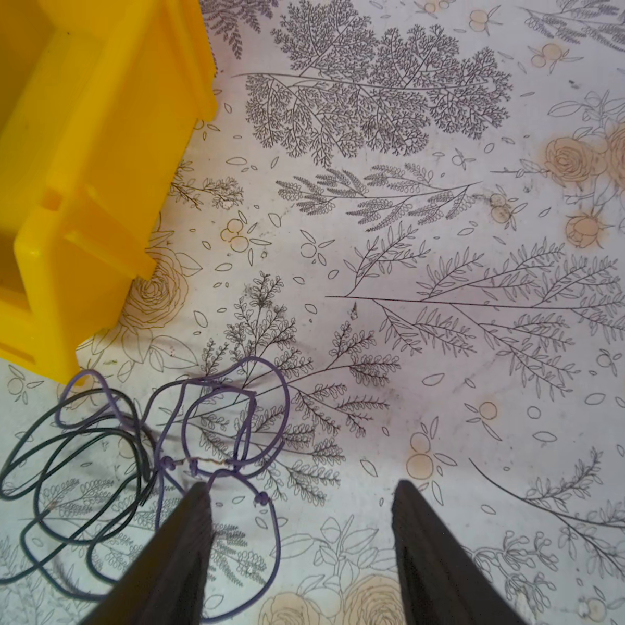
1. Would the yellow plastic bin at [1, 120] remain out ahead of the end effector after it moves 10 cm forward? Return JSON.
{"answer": true}
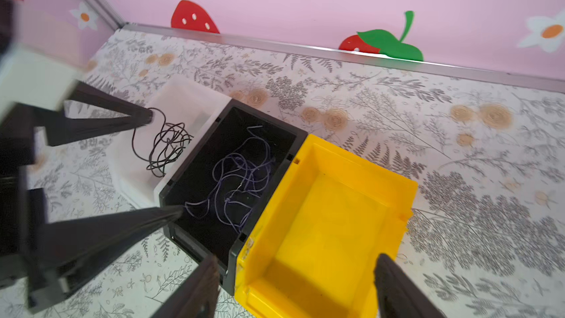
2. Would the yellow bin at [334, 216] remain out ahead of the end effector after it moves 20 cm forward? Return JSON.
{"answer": false}
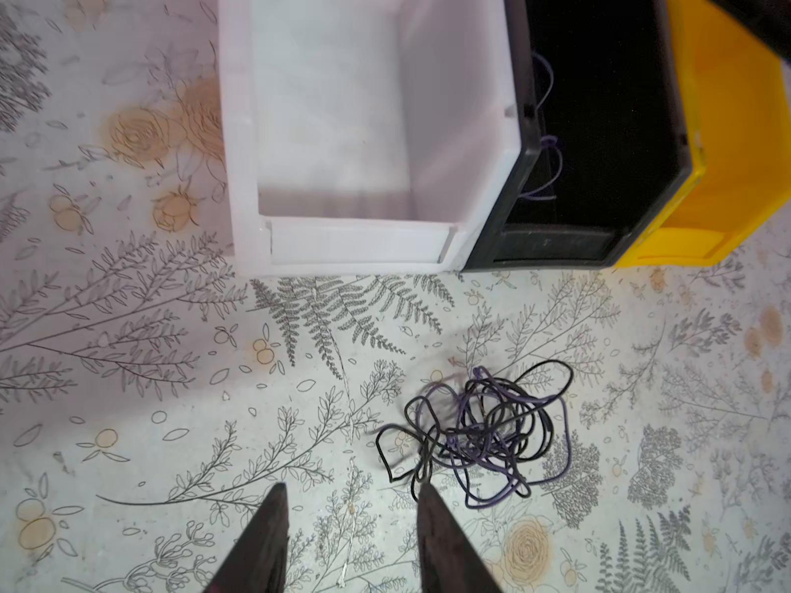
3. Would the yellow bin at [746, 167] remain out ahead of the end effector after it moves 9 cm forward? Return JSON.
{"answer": true}
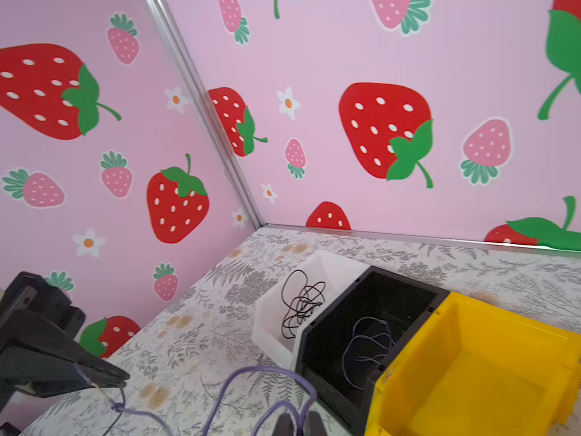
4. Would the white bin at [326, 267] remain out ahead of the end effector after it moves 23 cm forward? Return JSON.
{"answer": true}
